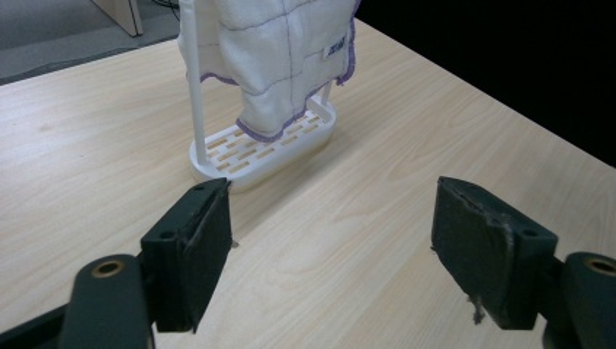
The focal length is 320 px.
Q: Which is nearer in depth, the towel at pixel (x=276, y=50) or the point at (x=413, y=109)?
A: The towel at pixel (x=276, y=50)
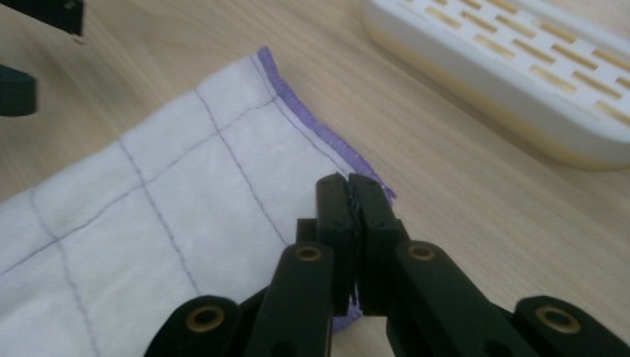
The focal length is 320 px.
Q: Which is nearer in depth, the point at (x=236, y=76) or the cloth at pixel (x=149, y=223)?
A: The cloth at pixel (x=149, y=223)
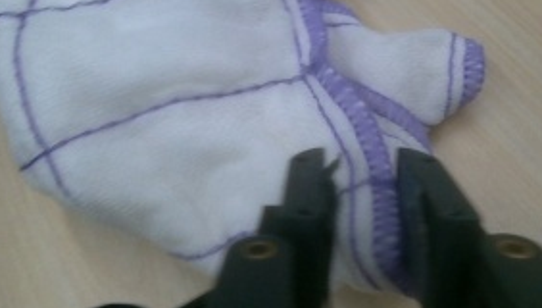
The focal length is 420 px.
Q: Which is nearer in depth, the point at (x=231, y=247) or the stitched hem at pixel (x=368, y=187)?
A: The point at (x=231, y=247)
